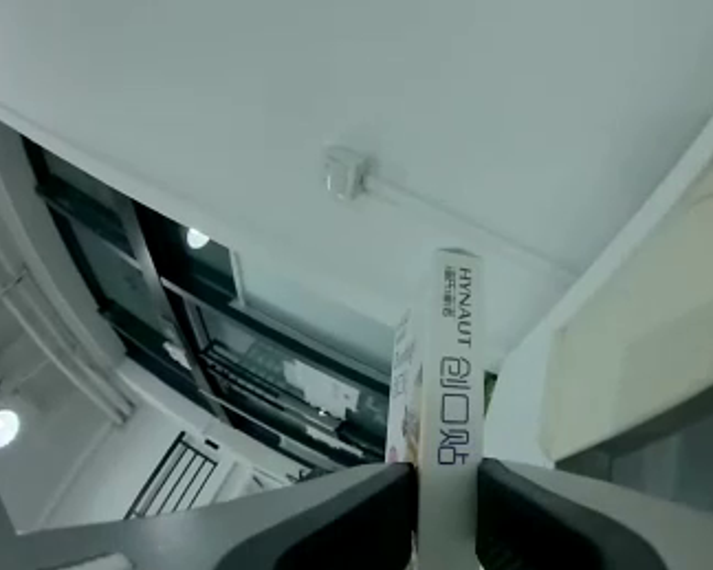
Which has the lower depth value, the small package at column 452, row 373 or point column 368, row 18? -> small package at column 452, row 373
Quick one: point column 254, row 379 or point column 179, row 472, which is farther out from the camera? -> point column 179, row 472
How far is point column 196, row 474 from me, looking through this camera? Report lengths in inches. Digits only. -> 154.8
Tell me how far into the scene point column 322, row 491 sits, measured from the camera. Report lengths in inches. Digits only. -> 3.3
